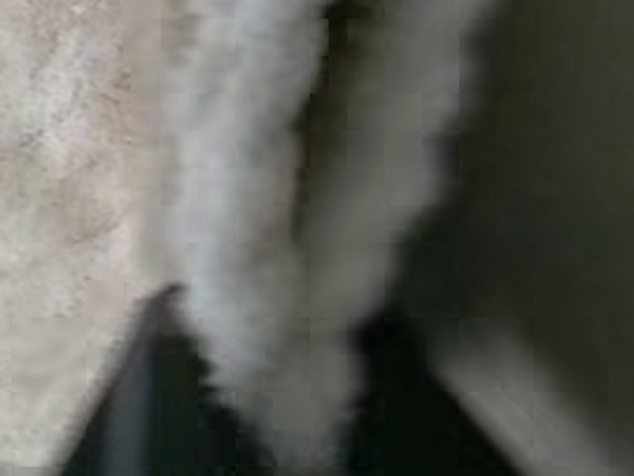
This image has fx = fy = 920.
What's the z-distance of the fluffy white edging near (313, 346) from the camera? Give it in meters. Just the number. 0.071
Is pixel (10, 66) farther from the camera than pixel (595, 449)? yes
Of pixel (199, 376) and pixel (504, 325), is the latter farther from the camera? yes
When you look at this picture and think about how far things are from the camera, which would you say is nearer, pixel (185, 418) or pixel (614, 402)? pixel (185, 418)
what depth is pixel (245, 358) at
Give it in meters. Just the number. 0.069
